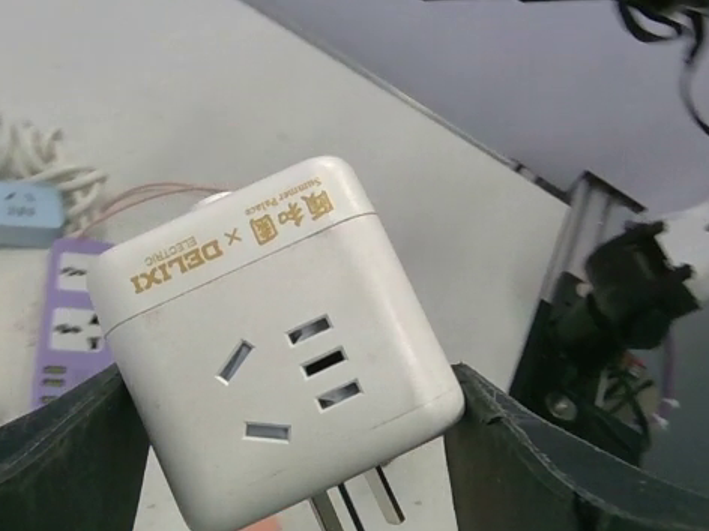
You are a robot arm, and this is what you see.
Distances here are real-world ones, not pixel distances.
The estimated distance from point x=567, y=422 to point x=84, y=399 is 21.5 inches.
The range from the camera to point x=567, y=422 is 23.2 inches.
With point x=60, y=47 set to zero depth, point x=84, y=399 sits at -21.4 inches.
